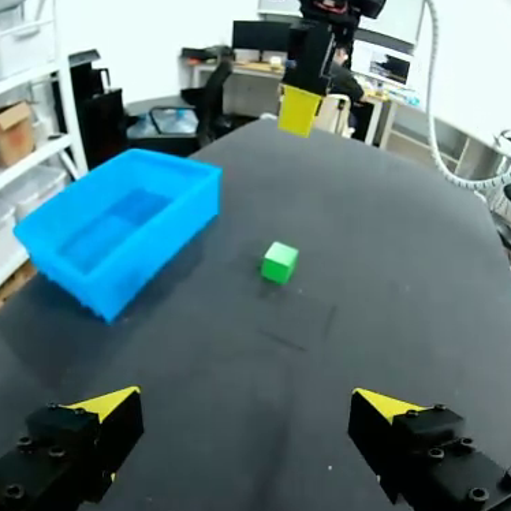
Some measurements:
the green cube est. width: 0.035 meters.
farther one between the green cube and the blue box: The blue box.
